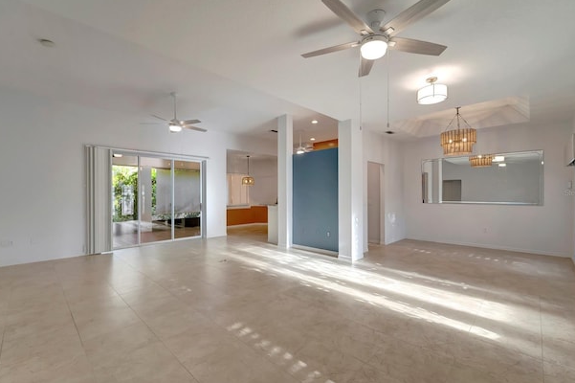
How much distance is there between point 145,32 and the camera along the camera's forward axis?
100 inches

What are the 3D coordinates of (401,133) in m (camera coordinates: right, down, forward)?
(3.00, -1.52, 6.81)

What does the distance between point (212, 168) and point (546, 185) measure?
8601 millimetres

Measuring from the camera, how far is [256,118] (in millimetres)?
6861

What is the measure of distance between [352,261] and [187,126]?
4.64 meters

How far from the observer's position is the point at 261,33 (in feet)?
8.45

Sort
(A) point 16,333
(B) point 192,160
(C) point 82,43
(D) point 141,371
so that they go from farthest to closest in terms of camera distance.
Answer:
(B) point 192,160 > (C) point 82,43 > (A) point 16,333 > (D) point 141,371

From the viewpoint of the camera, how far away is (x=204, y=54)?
294 centimetres

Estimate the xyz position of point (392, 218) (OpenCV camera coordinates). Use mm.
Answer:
(3006, 777, 7384)

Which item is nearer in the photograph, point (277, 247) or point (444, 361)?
point (444, 361)

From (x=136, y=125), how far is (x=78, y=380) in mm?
6054

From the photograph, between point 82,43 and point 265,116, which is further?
point 265,116

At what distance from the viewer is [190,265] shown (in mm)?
5106

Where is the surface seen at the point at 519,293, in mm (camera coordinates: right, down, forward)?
(3300, 1445, 3633)

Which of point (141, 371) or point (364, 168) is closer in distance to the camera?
point (141, 371)

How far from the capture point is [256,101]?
18.0 feet

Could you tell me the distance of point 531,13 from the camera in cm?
226

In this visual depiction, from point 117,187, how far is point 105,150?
90cm

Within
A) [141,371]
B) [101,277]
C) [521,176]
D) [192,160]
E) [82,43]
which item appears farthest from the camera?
[192,160]

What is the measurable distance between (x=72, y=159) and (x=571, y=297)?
30.1 ft

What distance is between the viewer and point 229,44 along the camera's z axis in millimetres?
2758

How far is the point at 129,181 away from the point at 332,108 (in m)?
5.39

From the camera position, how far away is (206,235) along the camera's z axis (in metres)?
8.15
